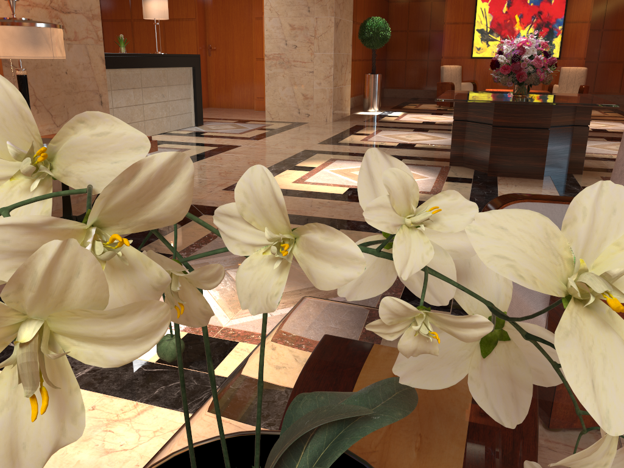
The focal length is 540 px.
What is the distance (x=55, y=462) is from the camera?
1543 millimetres

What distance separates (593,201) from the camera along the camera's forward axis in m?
0.31

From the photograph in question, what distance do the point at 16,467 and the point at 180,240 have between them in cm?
321

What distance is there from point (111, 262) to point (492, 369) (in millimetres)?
360

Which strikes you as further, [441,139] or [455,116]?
[441,139]

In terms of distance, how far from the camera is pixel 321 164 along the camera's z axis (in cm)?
586

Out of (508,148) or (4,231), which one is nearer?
(4,231)

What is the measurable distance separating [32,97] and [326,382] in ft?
11.5

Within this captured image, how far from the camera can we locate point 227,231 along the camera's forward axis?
333mm

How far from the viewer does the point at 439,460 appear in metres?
0.88

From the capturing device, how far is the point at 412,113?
37.3ft

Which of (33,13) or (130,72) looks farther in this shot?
(130,72)

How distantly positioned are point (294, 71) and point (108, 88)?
149 inches

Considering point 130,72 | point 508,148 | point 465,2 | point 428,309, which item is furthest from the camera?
point 465,2

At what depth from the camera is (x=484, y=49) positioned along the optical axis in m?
12.9

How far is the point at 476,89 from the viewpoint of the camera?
13.3 meters

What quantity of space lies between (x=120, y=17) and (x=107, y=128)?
42.7 feet

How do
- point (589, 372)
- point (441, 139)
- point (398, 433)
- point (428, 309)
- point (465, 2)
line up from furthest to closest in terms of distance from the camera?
point (465, 2), point (441, 139), point (398, 433), point (428, 309), point (589, 372)

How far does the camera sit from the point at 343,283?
0.29 m

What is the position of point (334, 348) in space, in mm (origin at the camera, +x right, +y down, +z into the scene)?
(51, 305, 1213)

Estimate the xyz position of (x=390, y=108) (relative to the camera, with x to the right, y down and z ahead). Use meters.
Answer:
(1.84, -2.43, 12.58)

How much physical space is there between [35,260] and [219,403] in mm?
854

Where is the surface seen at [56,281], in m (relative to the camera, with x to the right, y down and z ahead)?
(-0.11, 0.03, 0.24)
